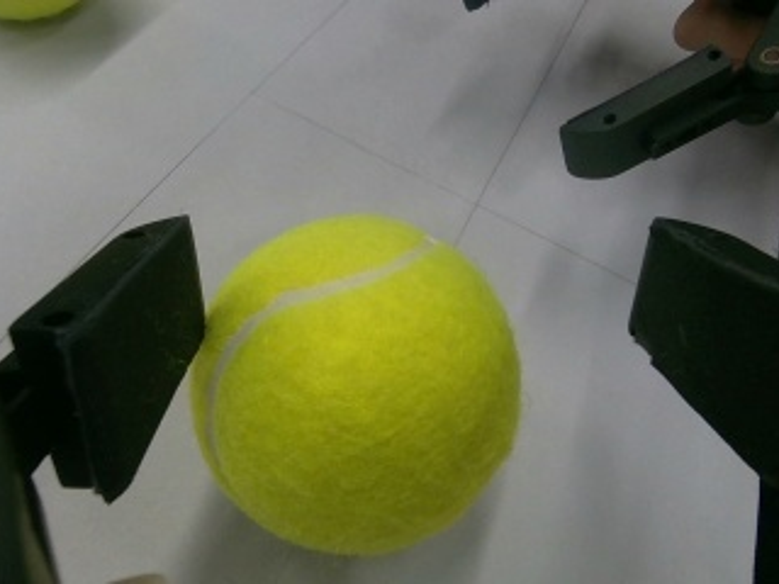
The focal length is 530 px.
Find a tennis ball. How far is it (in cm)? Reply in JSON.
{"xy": [356, 385], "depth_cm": 7.3}
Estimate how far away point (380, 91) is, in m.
0.210
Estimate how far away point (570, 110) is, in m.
0.223
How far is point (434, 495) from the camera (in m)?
0.079
